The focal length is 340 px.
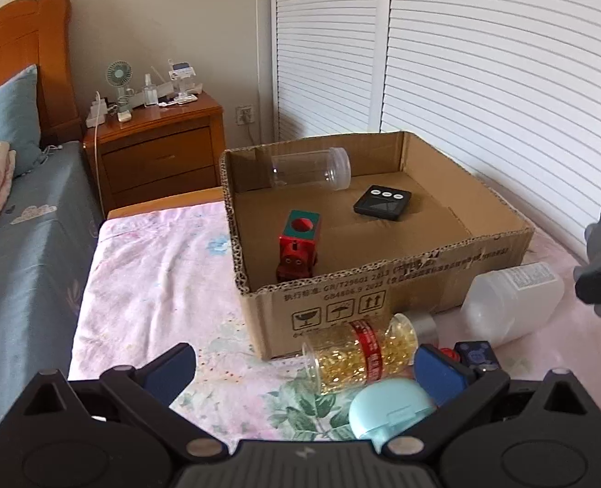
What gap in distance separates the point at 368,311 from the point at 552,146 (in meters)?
0.46

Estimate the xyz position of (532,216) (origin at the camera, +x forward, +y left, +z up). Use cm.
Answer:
(50.5, -41.1, 5.5)

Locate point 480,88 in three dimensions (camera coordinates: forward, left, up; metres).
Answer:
(0.523, -0.329, 0.294)

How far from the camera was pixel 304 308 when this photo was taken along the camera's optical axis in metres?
0.22

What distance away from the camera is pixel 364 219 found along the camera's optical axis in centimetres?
36.7

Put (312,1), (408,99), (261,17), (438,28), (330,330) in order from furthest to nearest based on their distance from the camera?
(261,17), (312,1), (408,99), (438,28), (330,330)

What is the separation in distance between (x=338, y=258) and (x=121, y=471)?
0.28m

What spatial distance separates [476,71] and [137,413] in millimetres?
679

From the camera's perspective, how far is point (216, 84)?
1341 millimetres

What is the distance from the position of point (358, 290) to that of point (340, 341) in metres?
0.04

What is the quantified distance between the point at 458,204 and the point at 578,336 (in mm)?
197

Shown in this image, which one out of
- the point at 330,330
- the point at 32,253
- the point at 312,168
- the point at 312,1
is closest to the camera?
the point at 330,330

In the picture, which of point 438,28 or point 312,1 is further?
point 312,1

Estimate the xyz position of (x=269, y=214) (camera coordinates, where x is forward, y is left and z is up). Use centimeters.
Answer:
(37.7, 3.5, 3.3)

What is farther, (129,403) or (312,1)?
(312,1)

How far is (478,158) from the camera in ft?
1.92

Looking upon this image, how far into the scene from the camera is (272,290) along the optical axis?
200mm

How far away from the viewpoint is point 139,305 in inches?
11.49

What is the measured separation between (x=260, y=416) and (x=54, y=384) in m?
0.17

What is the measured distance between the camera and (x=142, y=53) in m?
1.10

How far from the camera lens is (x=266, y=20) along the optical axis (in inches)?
48.82

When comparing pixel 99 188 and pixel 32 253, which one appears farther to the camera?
pixel 99 188

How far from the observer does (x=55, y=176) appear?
75.3cm
